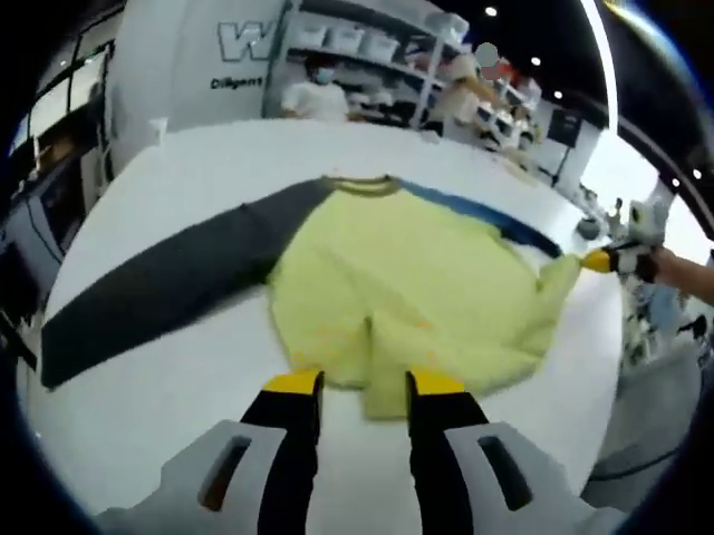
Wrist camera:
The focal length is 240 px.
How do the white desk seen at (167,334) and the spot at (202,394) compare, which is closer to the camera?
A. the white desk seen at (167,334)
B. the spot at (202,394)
B
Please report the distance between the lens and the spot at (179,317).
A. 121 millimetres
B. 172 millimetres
B
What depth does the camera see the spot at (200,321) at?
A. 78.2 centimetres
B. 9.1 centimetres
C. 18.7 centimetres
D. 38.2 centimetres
C
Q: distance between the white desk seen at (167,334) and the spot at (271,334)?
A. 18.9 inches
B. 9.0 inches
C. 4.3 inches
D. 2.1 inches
C
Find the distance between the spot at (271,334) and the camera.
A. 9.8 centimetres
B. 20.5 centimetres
B
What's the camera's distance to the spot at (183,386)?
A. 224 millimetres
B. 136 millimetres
B
